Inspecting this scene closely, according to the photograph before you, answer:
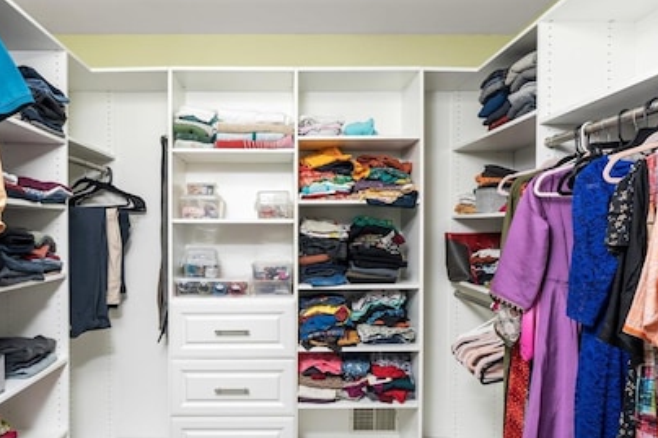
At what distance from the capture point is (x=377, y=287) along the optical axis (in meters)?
2.19

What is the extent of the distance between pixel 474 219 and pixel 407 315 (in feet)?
2.10

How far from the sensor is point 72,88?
2349 mm

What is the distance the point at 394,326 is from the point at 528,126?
1.07 m

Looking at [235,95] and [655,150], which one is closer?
[655,150]

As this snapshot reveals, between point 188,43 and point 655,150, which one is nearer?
point 655,150

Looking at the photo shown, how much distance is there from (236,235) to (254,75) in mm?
831

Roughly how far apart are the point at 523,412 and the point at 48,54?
223 centimetres

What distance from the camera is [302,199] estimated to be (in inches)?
86.3

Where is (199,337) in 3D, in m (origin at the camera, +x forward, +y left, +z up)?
(2.07, 0.62, -0.56)

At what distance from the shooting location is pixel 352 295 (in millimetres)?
2326

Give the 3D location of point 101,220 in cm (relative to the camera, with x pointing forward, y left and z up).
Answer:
(201, 106, -1)

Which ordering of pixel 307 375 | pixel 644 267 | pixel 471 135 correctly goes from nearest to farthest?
pixel 644 267 < pixel 307 375 < pixel 471 135

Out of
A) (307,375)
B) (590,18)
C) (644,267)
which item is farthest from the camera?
(307,375)

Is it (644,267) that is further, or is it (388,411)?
(388,411)

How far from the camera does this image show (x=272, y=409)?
2104 millimetres

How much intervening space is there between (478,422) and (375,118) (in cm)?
178

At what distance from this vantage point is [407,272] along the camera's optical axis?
238cm

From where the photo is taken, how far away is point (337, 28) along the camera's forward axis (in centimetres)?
251

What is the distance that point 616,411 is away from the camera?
1125 millimetres

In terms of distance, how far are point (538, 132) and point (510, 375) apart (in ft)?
2.92

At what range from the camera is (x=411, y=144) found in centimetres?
236

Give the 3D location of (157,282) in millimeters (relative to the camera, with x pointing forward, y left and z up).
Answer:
(2422, 963, -353)
